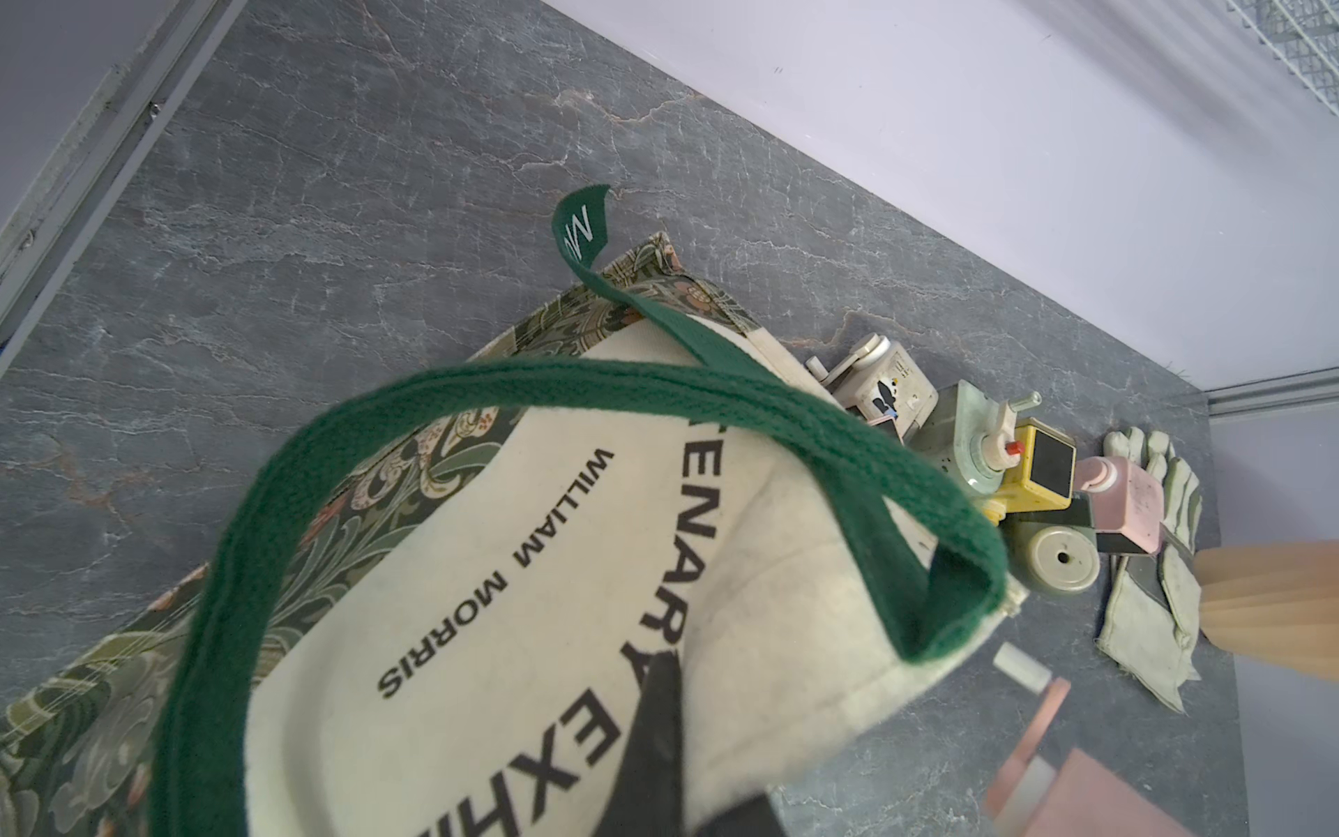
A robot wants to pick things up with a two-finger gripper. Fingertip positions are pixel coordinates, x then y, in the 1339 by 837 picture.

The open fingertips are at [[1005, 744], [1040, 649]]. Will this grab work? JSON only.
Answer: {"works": true}

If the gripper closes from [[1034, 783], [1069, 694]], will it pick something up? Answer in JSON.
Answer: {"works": false, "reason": "misses"}

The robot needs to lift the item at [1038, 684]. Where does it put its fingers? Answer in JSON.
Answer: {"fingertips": [[1014, 633], [1022, 732]]}

